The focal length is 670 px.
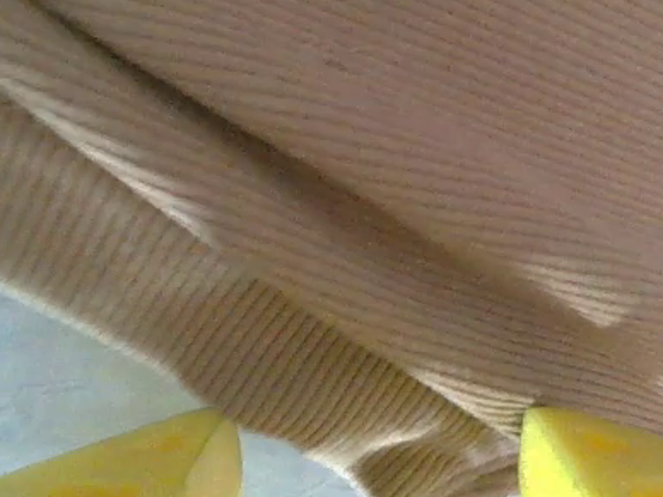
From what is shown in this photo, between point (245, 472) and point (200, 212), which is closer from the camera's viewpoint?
point (200, 212)

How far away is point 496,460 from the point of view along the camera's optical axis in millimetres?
111

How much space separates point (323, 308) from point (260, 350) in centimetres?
1.2

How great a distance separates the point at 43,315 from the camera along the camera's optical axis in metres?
0.088

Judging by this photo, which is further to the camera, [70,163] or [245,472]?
[245,472]

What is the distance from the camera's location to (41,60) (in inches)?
2.83

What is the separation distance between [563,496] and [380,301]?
0.031 m

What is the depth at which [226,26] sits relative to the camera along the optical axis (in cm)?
7.4

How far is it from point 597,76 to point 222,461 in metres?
0.069

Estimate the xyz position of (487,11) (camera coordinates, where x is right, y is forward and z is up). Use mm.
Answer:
(19, 78, 29)

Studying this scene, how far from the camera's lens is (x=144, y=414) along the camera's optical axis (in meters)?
0.099

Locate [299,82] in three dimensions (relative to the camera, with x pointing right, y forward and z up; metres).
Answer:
(-0.004, 0.077, 0.019)

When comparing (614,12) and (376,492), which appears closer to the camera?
(614,12)

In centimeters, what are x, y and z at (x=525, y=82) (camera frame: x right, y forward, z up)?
(2.5, 8.3, 2.1)

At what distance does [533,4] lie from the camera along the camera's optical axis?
3.08 inches

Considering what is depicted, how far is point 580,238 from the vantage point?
0.092 metres

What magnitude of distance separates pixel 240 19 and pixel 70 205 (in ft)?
0.097

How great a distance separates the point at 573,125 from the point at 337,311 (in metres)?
0.040

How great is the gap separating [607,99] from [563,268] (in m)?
0.024

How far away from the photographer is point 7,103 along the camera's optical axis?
0.246ft

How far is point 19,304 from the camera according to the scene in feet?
0.284
